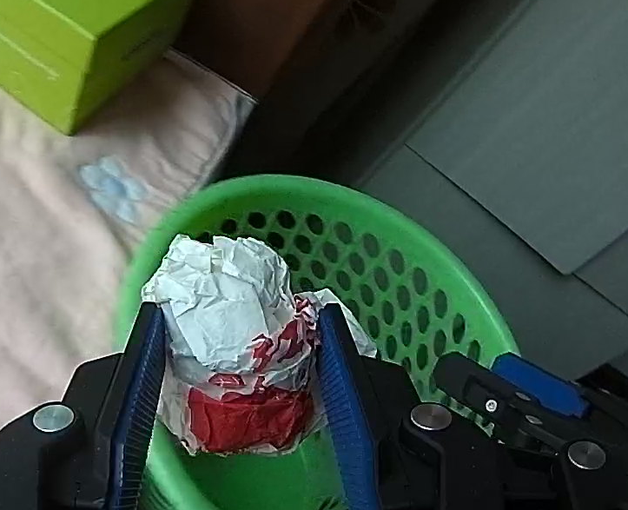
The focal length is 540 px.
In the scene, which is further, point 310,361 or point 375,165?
point 375,165

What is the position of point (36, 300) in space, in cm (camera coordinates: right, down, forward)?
(-14.0, 2.6, 24.6)

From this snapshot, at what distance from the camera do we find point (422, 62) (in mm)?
709

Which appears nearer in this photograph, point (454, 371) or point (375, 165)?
point (454, 371)

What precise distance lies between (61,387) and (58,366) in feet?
0.035

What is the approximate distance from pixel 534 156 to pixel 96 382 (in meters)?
0.699

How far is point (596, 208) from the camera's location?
712mm

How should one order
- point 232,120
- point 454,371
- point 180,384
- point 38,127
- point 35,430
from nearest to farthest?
point 35,430 < point 180,384 < point 454,371 < point 38,127 < point 232,120

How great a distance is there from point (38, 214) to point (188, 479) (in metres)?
0.169

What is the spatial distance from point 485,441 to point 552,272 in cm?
83.0

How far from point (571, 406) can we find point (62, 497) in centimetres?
25.4

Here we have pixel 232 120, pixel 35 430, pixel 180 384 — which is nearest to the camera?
pixel 35 430

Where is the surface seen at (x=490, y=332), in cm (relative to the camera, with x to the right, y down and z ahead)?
(12.8, 5.7, 36.9)

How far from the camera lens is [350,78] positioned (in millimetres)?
762

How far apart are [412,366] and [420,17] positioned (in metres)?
0.515

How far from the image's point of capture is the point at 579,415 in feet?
0.786

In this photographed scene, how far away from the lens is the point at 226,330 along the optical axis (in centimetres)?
10.3

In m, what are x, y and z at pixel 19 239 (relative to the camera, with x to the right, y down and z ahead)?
(-0.157, -0.005, 0.257)

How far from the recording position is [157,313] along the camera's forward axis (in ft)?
0.350

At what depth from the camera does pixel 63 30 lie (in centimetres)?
24.9

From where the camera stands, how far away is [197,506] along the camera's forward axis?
20.1 cm

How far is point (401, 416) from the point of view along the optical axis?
3.43 inches

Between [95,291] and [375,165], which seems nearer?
[95,291]
